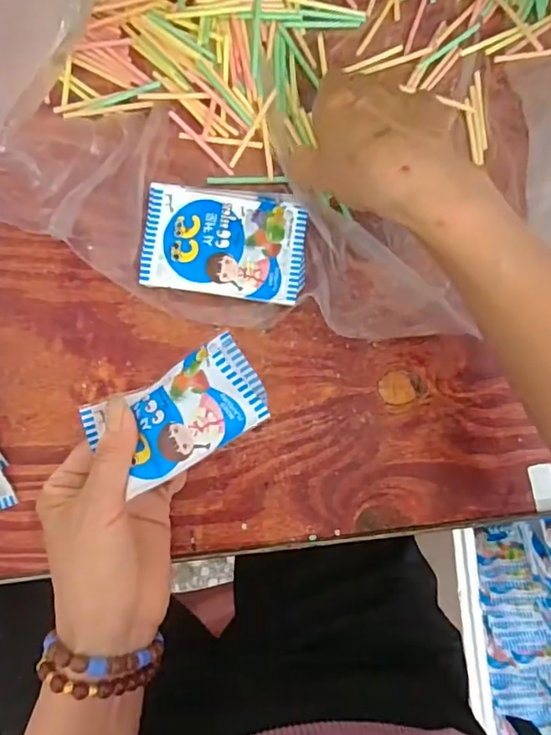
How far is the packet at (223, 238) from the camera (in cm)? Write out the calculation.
Endpoints: (143, 231), (304, 253)
Physical size ≈ 11.0 cm
Apparent size = √((304 - 143)² + (253 - 231)²) = 162 px
Focal length ≈ 550 px
Depth = focal length · physical size / apparent size = 550 · 11.0 / 162 = 37.3 cm
